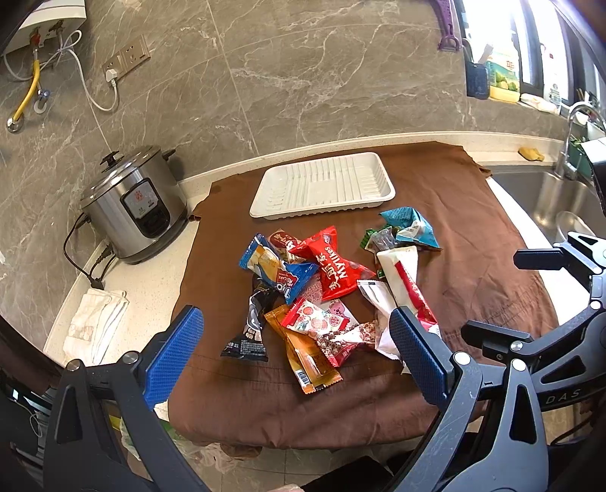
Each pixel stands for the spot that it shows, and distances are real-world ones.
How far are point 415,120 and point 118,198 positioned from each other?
720 mm

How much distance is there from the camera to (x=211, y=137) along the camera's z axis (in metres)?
0.54

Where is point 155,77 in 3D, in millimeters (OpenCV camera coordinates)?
(-360, -432, 406)

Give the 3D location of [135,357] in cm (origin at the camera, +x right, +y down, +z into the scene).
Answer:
(-6.0, 4.2, 6.5)

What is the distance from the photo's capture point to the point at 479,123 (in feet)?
1.54

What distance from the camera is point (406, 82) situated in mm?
431

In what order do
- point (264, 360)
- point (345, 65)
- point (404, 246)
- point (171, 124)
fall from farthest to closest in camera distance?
point (171, 124), point (345, 65), point (404, 246), point (264, 360)

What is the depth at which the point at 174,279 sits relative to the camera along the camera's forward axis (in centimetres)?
41.0

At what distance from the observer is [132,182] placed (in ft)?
1.23

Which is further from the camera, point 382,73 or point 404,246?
point 382,73

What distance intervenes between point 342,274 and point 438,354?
21.2 centimetres

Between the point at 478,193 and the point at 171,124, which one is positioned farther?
the point at 171,124

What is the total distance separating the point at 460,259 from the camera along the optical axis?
0.29 meters

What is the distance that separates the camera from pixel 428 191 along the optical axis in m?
0.41

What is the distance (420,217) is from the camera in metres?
0.30

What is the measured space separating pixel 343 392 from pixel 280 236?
259 millimetres

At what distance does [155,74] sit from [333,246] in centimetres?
60.6

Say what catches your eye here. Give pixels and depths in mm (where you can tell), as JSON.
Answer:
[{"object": "brown cloth", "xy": [473, 227], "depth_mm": 321}, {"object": "folded white rag", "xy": [95, 326]}, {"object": "empty white tray", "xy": [322, 185], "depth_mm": 514}, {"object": "long white-and-red pack", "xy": [403, 279], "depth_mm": 254}, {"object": "steel rice cooker", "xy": [136, 204], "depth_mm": 388}, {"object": "sink", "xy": [561, 196]}]
